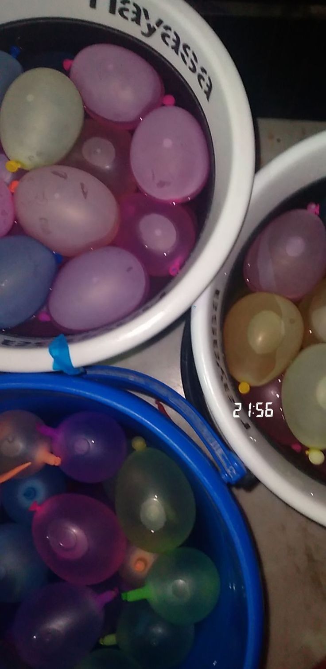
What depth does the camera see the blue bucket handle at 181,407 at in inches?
~21.0 in
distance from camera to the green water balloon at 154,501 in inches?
~20.4 in
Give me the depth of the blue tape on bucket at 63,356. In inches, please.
~18.2 in
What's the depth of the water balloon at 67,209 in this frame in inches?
~19.3 in
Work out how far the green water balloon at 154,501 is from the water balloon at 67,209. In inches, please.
~8.2 in
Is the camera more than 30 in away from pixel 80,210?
no
